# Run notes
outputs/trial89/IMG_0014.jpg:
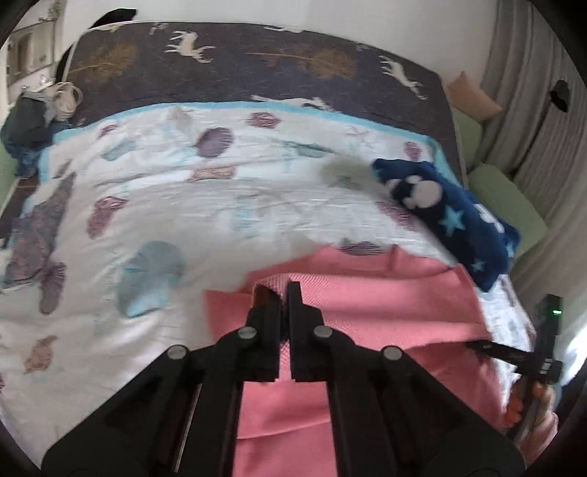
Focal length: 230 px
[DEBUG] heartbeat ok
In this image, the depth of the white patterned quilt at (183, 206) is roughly 33 centimeters.
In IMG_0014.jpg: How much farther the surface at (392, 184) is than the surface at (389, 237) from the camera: 9 centimeters.
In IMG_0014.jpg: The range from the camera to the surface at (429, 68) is 80 centimeters.
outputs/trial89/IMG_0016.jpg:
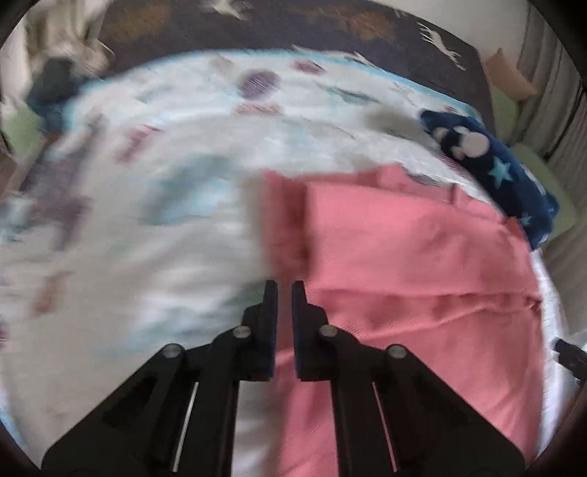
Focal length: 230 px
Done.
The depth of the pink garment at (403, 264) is 15 centimeters.
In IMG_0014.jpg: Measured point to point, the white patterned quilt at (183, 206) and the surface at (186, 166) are 20 centimeters apart.
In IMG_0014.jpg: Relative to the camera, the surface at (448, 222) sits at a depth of 34 centimeters.
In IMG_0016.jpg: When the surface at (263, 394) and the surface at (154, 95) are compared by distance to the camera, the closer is the surface at (263, 394).
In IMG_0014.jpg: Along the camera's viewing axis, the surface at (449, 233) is 34 centimeters out.
